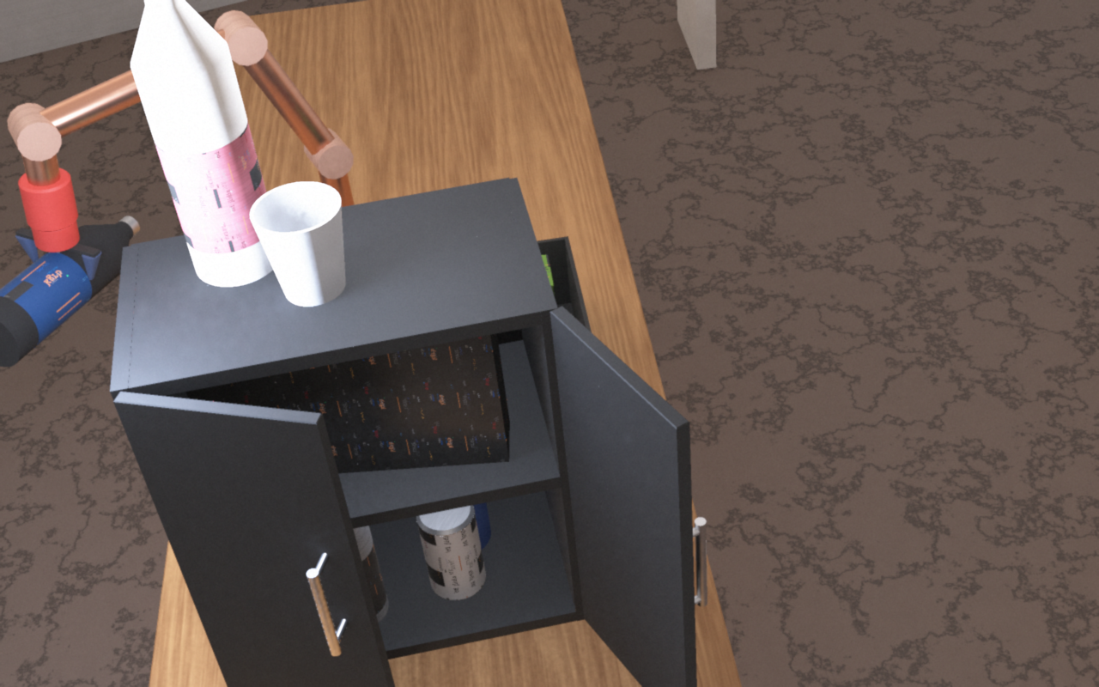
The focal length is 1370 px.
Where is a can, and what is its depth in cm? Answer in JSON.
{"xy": [452, 552], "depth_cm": 155.2}
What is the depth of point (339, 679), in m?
1.466
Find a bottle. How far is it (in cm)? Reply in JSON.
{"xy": [57, 288], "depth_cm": 187.6}
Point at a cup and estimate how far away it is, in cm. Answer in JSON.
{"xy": [306, 252], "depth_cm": 127.7}
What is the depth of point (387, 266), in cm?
136.8
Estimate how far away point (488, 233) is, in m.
1.396
